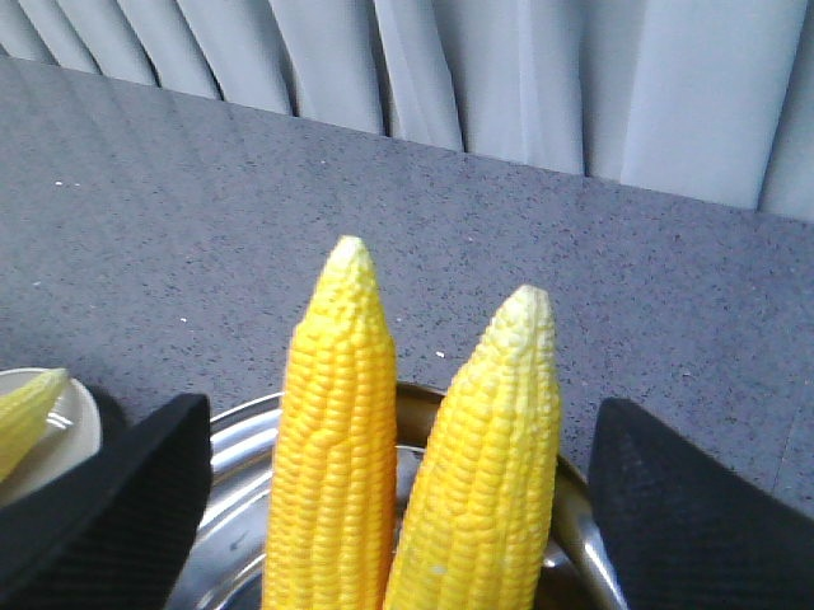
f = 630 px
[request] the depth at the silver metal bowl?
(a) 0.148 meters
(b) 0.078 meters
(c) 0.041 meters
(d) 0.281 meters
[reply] d
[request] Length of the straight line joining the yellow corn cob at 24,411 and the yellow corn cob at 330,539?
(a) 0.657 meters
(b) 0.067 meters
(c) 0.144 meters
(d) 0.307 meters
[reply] d
